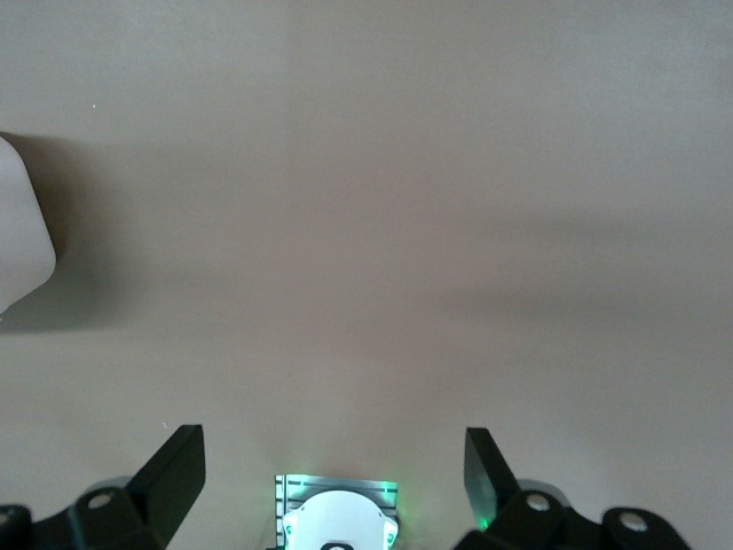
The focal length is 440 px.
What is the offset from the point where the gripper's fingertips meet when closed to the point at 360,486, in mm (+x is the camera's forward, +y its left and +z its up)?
(536, 4, -273)

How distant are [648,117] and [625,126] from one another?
0.025m

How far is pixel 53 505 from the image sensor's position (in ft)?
2.399

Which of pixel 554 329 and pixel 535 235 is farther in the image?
pixel 554 329

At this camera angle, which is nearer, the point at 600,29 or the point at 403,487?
the point at 600,29

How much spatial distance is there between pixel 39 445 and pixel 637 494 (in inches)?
37.03

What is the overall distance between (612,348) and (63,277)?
0.741 m

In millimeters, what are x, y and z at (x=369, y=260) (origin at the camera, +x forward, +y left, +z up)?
(561, 0, 20)

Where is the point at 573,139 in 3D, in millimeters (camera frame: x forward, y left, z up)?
(502, -232, 157)

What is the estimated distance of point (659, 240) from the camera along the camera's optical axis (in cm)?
54.2

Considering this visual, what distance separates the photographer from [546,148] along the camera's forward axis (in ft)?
1.661

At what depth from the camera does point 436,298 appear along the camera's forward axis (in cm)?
57.8

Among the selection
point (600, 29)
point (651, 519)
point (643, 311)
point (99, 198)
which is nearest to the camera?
point (651, 519)

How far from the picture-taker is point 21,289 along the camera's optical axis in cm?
50.3

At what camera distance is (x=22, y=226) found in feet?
1.656

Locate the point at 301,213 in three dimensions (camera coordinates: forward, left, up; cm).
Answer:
(54.2, 8.2, 7.7)

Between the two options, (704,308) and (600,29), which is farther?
(704,308)

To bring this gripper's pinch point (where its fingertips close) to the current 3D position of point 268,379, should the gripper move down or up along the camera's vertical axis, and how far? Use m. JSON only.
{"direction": "down", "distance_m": 0.087}

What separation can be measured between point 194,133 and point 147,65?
3.29 inches

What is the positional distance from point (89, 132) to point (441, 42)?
41.4 cm

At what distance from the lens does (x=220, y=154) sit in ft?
1.702

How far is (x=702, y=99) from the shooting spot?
0.483 metres

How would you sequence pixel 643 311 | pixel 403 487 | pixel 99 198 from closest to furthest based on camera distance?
pixel 99 198 < pixel 643 311 < pixel 403 487

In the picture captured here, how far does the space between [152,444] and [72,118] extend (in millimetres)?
473

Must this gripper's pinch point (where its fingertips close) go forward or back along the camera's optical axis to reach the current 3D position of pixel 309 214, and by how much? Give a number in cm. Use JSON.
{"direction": "forward", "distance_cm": 37.8}

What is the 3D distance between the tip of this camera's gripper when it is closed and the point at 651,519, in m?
0.100

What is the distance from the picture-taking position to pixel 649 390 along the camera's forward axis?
0.621 metres
